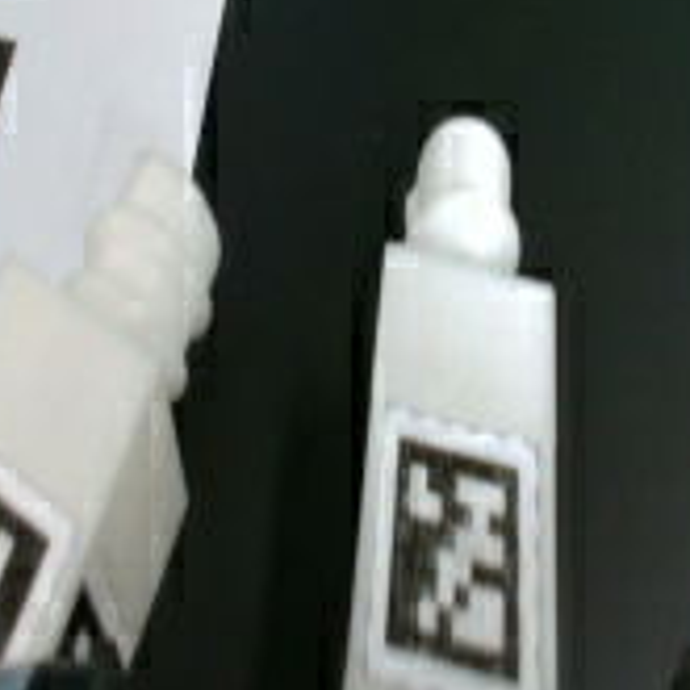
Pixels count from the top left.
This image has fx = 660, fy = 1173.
1. Distance, point (48, 202) to the square marker tag seen at (462, 529) (centimeters)?
11.2 cm.
2. Say whether the square marker tag seen at (462, 529) is located less than 6 cm from the camera that shot this. Write 1 for yes and 0 for no.
0
3. Checking: how far is point (190, 161) from my camera right now (centimeters)?
16.6 cm.
